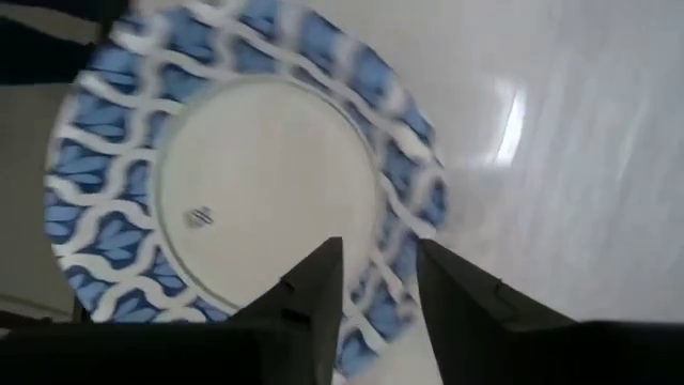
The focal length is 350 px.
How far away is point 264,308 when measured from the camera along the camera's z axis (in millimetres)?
62

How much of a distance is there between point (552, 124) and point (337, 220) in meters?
0.107

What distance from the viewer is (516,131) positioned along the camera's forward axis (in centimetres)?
15.4

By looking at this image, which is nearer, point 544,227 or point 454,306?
point 454,306

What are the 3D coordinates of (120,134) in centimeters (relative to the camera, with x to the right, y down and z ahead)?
(-11.2, -3.0, 17.0)

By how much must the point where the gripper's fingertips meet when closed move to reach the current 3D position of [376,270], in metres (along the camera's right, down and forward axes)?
(0.004, 0.017, 0.054)

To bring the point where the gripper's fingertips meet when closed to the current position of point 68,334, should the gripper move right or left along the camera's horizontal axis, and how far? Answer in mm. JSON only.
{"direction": "left", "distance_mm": 38}

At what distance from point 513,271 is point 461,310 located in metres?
0.109

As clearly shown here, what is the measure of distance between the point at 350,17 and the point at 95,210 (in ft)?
0.518

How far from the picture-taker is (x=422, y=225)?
0.150 metres

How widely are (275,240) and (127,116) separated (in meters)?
0.094

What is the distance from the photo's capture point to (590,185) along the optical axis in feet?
0.500

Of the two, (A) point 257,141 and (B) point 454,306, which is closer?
(B) point 454,306

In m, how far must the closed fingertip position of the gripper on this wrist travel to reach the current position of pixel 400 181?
0.053

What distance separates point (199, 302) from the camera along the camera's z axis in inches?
7.30

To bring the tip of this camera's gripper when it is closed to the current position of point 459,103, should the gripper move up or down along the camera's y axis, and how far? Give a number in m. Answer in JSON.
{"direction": "up", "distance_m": 0.060}

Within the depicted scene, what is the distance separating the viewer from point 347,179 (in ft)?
0.559

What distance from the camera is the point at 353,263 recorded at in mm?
170

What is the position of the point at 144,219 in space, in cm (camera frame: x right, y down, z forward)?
(-10.9, 1.4, 18.6)

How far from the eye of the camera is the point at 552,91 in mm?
150

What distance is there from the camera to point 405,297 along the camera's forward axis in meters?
0.152

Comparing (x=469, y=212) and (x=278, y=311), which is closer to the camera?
(x=278, y=311)

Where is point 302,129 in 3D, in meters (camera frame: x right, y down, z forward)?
(-0.021, -0.032, 0.174)

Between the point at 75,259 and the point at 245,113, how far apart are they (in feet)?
0.359

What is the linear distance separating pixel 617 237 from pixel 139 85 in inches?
9.05
